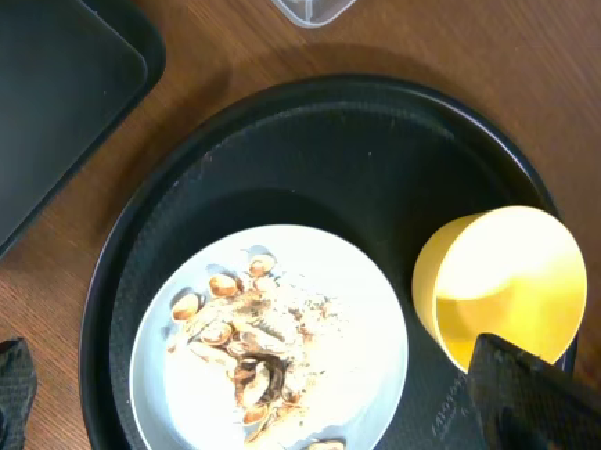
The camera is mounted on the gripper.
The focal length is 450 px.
**Question:** State the lateral offset of the black tray at [355, 157] with respect to the gripper tips. Reply in plain English.
**Answer:** 7.0 centimeters to the right.

**Question:** So is the white plate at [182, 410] left of the fingers, or right of them? Reply in plain English.
**Answer:** Confirmed: left.

**Question:** Camera frame question: should the TCP go up or down to point at the white plate? Reply in plain English.
**Answer:** Move down in the image.

**Question:** Forward gap along the approach axis between gripper tips and the black tray at [355, 157]? Reply in plain English.
**Answer:** Around 22.8 centimeters to go.

